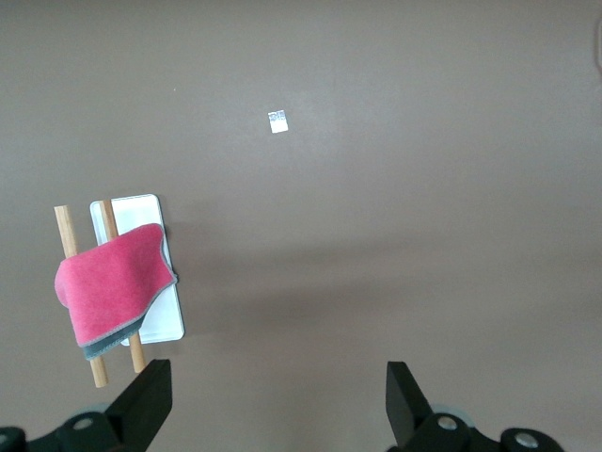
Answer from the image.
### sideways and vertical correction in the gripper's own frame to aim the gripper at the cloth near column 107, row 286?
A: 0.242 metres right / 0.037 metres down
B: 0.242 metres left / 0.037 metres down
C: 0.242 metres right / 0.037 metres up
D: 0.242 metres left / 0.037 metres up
B: 0.242 metres left / 0.037 metres down

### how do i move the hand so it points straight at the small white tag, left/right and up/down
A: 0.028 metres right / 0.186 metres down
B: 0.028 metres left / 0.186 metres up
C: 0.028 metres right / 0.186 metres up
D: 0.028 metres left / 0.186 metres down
B: 0.028 metres left / 0.186 metres up

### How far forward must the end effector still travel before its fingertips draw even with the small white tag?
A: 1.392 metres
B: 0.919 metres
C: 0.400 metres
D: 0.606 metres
C: 0.400 metres

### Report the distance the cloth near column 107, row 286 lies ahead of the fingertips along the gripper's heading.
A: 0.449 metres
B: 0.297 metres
B: 0.297 metres

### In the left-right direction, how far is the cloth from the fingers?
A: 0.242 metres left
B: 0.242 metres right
A: 0.242 metres left

